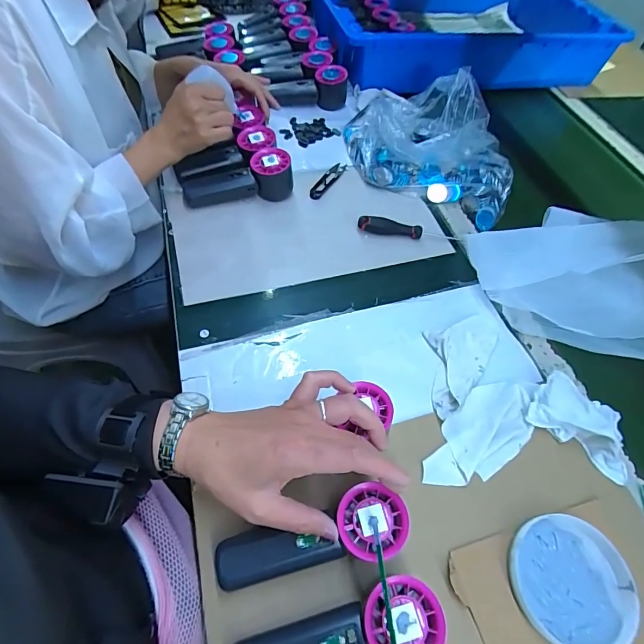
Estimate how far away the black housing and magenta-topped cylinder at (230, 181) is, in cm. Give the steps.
Opposite edges: (180, 184), (291, 172)
Real size across the line of sight ≈ 16.1 cm
Apparent size = √((291 − 180)² + (184 − 172)²) = 112 px
Focal length ≈ 390 px
Depth = focal length × real size ÷ apparent size = 390 × 16.1 ÷ 112 = 56.1 cm
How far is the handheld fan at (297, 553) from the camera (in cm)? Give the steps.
Opposite edges: (215, 553), (408, 514)
Real size across the line of sight ≈ 16.0 cm
Apparent size = √((408 − 215)² + (553 − 514)²) = 197 px
Depth = focal length × real size ÷ apparent size = 390 × 16.0 ÷ 197 = 31.7 cm
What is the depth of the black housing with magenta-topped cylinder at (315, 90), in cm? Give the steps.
Opposite edges: (273, 96), (347, 72)
Real size across the line of sight ≈ 14.3 cm
Apparent size = √((347 − 273)² + (96 − 72)²) = 78 px
Depth = focal length × real size ÷ apparent size = 390 × 14.3 ÷ 78 = 71.5 cm
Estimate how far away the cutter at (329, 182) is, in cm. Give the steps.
Opposite edges: (345, 164), (311, 199)
Real size across the line of sight ≈ 7.8 cm
Apparent size = √((345 − 311)² + (199 − 164)²) = 49 px
Depth = focal length × real size ÷ apparent size = 390 × 7.8 ÷ 49 = 62.1 cm
